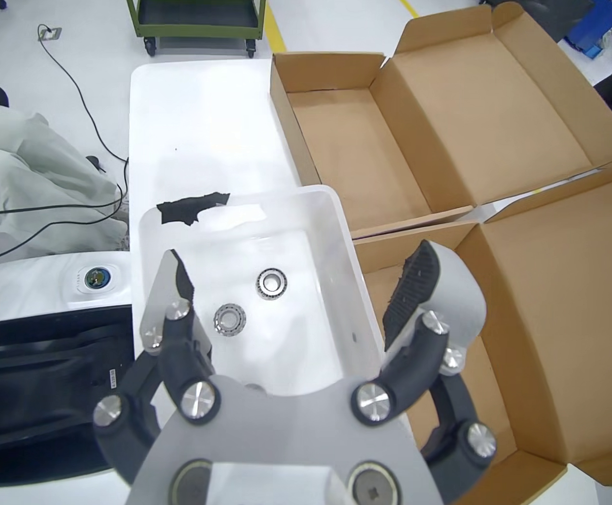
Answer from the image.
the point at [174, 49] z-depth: 1127 mm
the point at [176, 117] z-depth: 347 mm
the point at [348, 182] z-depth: 367 mm
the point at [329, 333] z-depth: 302 mm
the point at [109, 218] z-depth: 621 mm
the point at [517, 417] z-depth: 296 mm
